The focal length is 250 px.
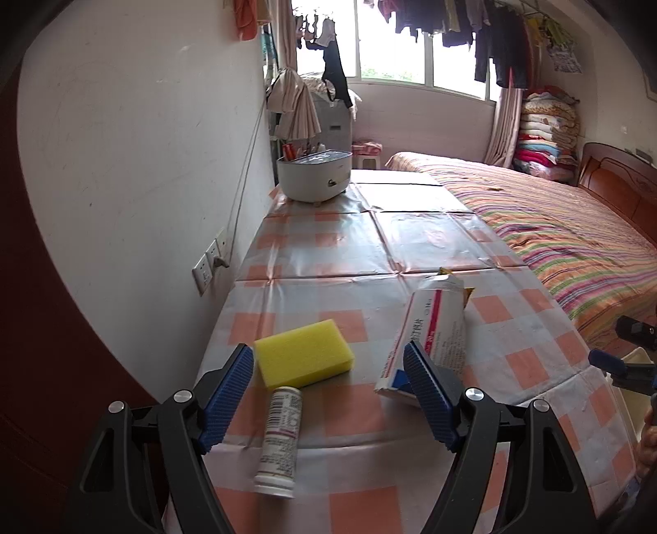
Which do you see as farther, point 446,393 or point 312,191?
point 312,191

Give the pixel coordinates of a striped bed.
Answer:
(567, 230)

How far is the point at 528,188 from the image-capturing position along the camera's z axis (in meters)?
0.922

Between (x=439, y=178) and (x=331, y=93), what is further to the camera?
(x=331, y=93)

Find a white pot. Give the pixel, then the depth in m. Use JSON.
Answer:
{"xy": [314, 175], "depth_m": 0.570}

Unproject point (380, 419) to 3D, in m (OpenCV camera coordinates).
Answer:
(0.049, 0.132, 0.208)

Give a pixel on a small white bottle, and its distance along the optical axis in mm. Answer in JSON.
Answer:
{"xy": [280, 442], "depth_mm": 168}

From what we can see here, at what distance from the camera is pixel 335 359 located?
9.26 inches

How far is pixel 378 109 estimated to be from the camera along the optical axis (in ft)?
6.914

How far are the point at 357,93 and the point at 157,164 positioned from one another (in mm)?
2354

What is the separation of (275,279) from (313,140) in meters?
1.843

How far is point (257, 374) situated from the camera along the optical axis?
0.825 feet

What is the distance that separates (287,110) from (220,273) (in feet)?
3.830

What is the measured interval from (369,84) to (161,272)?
8.373ft

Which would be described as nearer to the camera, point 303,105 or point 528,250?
point 528,250

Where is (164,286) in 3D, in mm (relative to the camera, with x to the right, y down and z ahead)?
(-365, 17, 478)

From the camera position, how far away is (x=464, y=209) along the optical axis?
622mm

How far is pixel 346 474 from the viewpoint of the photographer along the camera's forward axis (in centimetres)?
16.6

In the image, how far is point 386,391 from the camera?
19.7cm

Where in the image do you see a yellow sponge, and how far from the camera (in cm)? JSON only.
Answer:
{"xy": [303, 352], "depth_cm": 24.1}

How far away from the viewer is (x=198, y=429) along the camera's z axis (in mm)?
61
